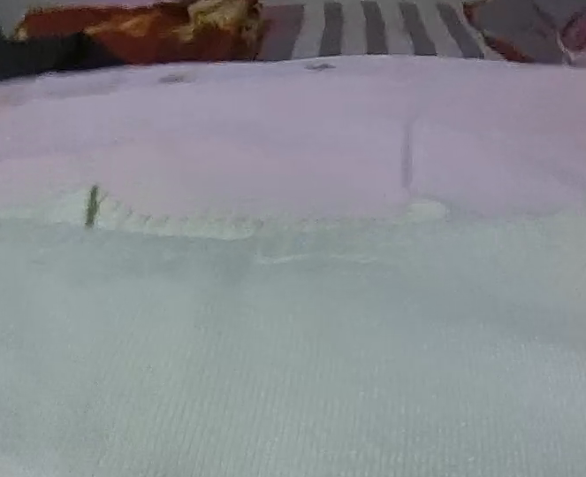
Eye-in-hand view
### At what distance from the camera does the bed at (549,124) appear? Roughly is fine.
about 36 centimetres

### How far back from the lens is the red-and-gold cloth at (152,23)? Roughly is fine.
about 130 centimetres

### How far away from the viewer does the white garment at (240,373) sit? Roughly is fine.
about 20 centimetres

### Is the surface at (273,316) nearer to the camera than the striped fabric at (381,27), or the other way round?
the surface at (273,316)

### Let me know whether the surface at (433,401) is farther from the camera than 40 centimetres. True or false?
false

